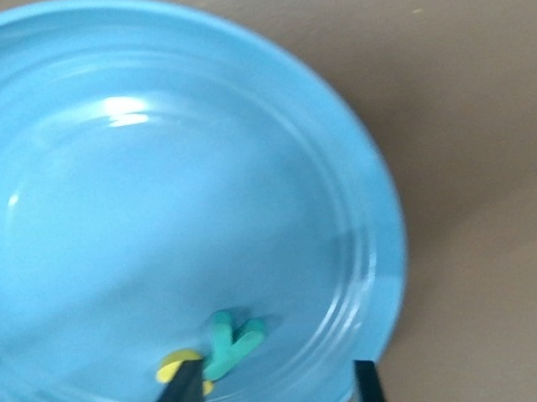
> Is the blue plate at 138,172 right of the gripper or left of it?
The answer is left.
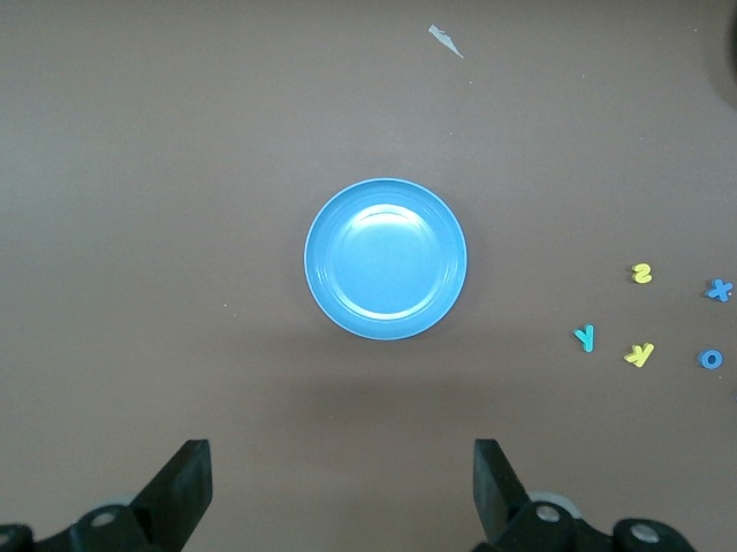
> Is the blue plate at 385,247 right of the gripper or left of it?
The answer is right.
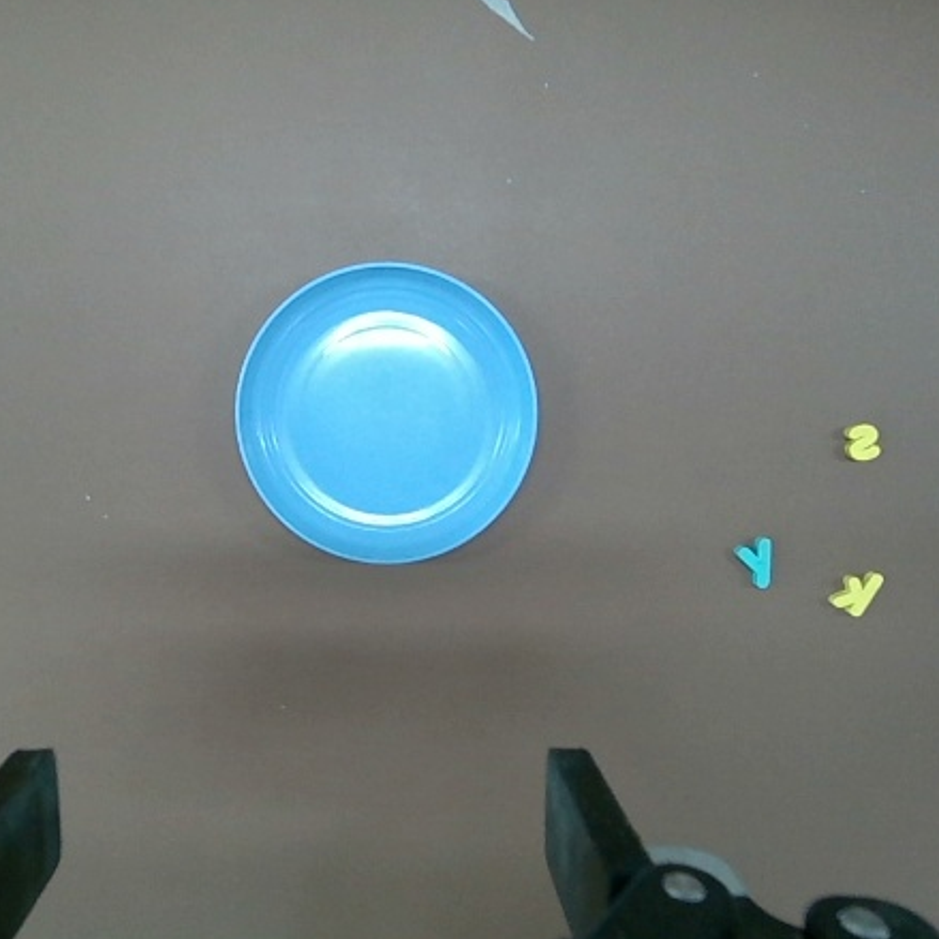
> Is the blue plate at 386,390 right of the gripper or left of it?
The answer is right.
